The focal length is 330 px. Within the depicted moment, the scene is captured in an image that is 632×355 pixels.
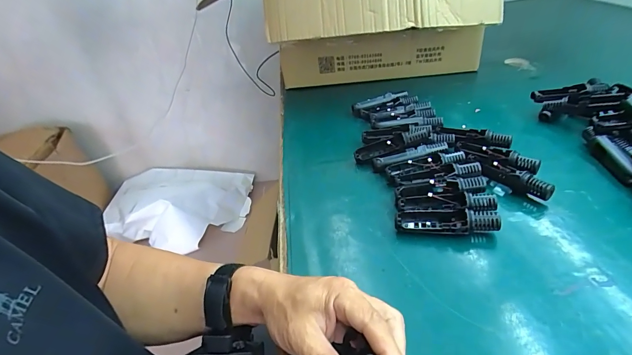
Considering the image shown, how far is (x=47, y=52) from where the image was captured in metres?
1.512

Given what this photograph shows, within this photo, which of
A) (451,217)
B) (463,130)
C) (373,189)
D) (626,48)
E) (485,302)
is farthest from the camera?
(626,48)

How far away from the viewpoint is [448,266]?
37.8 cm

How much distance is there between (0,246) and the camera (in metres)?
0.212

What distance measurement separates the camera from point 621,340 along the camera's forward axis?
0.923ft

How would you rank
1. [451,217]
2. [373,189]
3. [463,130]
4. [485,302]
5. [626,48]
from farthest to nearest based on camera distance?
1. [626,48]
2. [463,130]
3. [373,189]
4. [451,217]
5. [485,302]

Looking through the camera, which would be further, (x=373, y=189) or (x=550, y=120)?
(x=550, y=120)

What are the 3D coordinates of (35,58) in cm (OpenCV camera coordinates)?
(-120.4, -51.4, 151.3)

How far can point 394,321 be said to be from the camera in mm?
273

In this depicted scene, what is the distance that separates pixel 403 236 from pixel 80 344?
1.090ft

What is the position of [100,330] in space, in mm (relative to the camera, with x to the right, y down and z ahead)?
(-159, 114, 258)

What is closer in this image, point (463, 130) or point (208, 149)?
point (463, 130)

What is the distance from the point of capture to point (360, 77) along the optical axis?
84.5cm

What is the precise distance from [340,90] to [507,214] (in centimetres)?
54.8

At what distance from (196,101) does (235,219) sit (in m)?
0.598

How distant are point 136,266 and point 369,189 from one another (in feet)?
1.050

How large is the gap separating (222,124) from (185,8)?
52.2cm

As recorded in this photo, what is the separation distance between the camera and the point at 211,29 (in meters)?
1.406

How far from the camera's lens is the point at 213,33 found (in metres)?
1.413

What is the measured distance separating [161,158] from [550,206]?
182.4 centimetres

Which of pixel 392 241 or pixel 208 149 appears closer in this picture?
pixel 392 241

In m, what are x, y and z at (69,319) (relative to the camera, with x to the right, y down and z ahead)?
(-0.166, 0.097, 0.237)

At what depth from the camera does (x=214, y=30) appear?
4.606ft
